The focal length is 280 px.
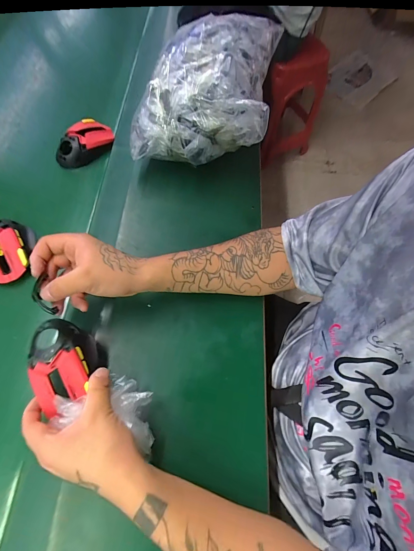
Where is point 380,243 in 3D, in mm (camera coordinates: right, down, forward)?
(171, -31, 275)

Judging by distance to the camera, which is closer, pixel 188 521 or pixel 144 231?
pixel 188 521

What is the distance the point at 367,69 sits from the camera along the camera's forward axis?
1586 millimetres

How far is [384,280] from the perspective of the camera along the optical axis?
26.9cm

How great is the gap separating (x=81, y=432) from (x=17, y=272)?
0.258m

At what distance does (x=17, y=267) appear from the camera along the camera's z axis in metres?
0.413

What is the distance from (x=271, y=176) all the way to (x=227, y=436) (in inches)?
49.28

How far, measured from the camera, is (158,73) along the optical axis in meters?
0.426

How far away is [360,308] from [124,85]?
66.9 cm

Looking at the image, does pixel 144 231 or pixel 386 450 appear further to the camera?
pixel 144 231

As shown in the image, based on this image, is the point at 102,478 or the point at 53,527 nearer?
the point at 102,478

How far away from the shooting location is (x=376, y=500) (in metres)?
0.249

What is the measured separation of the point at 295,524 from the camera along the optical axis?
0.395m

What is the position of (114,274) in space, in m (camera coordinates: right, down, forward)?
(-0.110, -0.001, 0.332)

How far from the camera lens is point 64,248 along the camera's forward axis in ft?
1.093

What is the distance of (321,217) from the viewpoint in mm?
368

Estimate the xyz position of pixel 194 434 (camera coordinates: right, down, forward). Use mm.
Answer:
(-15, 205, 358)

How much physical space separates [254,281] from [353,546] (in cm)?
29.7

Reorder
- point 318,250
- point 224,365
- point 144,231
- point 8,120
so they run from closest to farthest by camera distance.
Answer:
1. point 318,250
2. point 224,365
3. point 144,231
4. point 8,120

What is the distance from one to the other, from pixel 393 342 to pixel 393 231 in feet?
0.336

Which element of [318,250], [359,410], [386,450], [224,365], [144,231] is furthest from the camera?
[144,231]

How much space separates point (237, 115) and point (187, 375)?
38.3 centimetres

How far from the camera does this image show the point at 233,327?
43.3 cm
